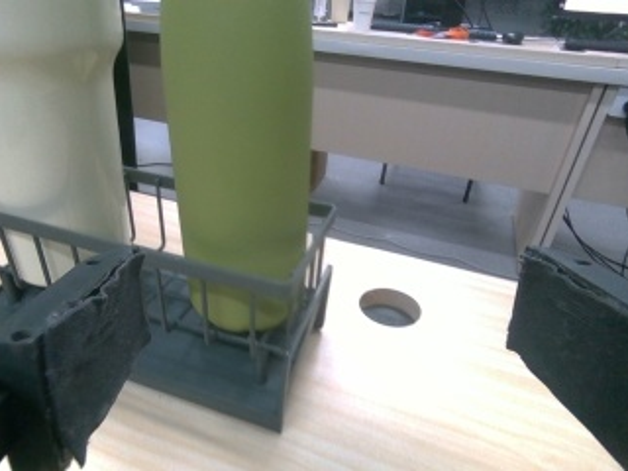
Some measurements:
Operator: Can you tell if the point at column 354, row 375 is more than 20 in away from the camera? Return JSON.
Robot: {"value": false}
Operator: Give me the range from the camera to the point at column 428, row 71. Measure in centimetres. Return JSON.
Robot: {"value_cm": 134.3}
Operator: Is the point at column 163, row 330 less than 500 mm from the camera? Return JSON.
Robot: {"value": true}
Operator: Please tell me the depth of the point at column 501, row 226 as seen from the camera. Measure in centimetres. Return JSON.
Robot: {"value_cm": 191.7}
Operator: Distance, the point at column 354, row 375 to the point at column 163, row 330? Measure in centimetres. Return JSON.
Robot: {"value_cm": 12.9}
